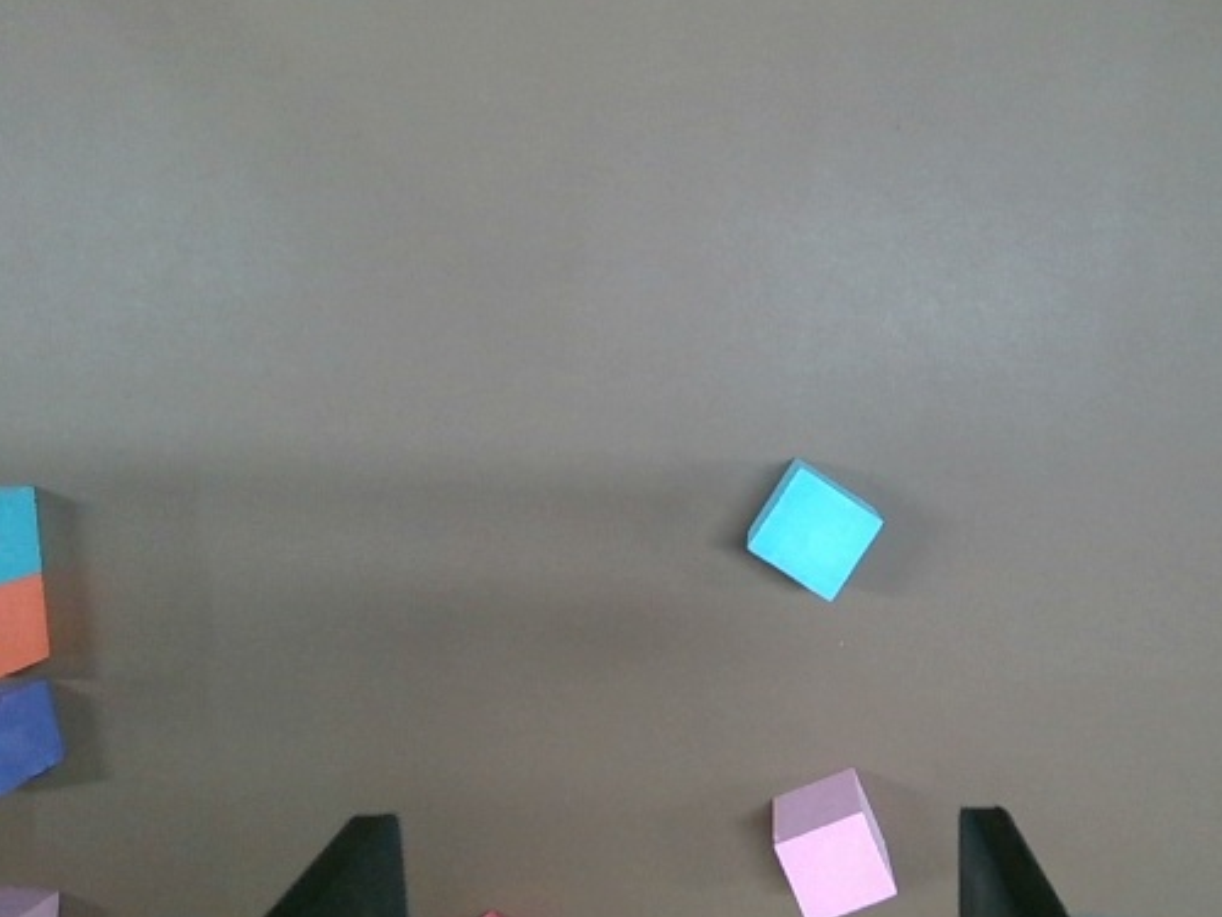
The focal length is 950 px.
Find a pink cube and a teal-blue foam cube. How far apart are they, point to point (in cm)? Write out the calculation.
Pink cube: at (829, 847), depth ≈ 58.2 cm
Teal-blue foam cube: at (815, 529), depth ≈ 56.4 cm
Offset in the image plane ≈ 19.8 cm
Depth offset = 58.2 - 56.4 = 1.8 cm
Distance = sqrt(offset in the image plane^2 + depth offset^2) = sqrt(19.8^2 + 1.8^2) = 19.9 cm
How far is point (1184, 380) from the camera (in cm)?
60.7
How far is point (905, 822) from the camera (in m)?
0.645
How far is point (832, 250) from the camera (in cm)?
60.0
